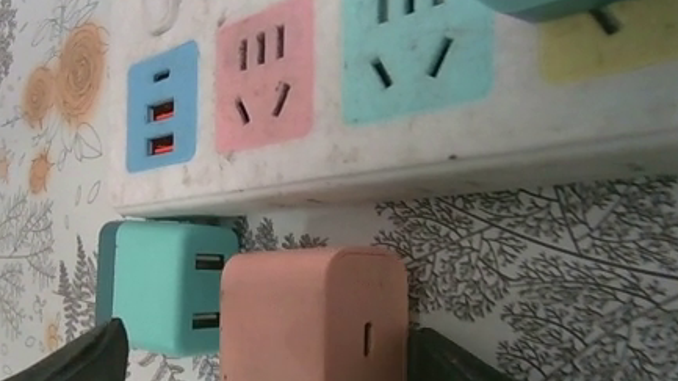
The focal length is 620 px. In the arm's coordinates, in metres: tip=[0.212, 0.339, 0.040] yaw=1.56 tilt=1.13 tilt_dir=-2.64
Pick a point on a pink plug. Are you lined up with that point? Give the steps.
Pink plug: at (317, 336)
Spot straight below the gripper: (268, 341)
Gap right in the image ≈ 0.015 m
Gap up in the image ≈ 0.002 m
Image right, in the arm's axes = (cos(yaw), sin(yaw)) = (cos(1.56), sin(1.56)) = (0.011, 1.000)
Image up, in the arm's axes = (-sin(yaw), cos(yaw)) = (-1.000, 0.011)
Move = gap right · image right + gap up · image up = 0.015 · (0.011, 1.000) + 0.002 · (-1.000, 0.011) = (-0.002, 0.015) m
New position = tip + move = (0.212, 0.339) + (-0.002, 0.015) = (0.210, 0.354) m
Length of the move = √((-0.002)² + 0.015²) = 0.015 m
Lined up (within 0.02 m)? 0.015 < 0.02, so yes
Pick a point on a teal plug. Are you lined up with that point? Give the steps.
Teal plug: at (157, 286)
Spot straight below the gripper: (268, 341)
Gap right in the image ≈ -0.049 m
Gap up in the image ≈ 0.013 m
Image right, in the arm's axes = (cos(yaw), sin(yaw)) = (cos(1.56), sin(1.56)) = (0.011, 1.000)
Image up, in the arm's axes = (-sin(yaw), cos(yaw)) = (-1.000, 0.011)
Move = gap right · image right + gap up · image up = -0.049 · (0.011, 1.000) + 0.013 · (-1.000, 0.011) = (-0.014, -0.049) m
New position = tip + move = (0.212, 0.339) + (-0.014, -0.049) = (0.198, 0.290) m
Length of the move = √((-0.014)² + (-0.049)²) = 0.051 m
Lined up (within 0.02 m)? 0.051 ≥ 0.02, so no
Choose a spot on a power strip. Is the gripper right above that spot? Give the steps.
Power strip: at (458, 123)
Spot straight below the gripper: (268, 341)
Gap right in the image ≈ 0.052 m
Gap up in the image ≈ 0.044 m
Image right, in the arm's axes = (cos(yaw), sin(yaw)) = (cos(1.56), sin(1.56)) = (0.011, 1.000)
Image up, in the arm's axes = (-sin(yaw), cos(yaw)) = (-1.000, 0.011)
Move = gap right · image right + gap up · image up = 0.052 · (0.011, 1.000) + 0.044 · (-1.000, 0.011) = (-0.043, 0.052) m
New position = tip + move = (0.212, 0.339) + (-0.043, 0.052) = (0.169, 0.391) m
Length of the move = √((-0.043)² + 0.052²) = 0.067 m
Lined up (within 0.02 m)? 0.067 ≥ 0.02, so no
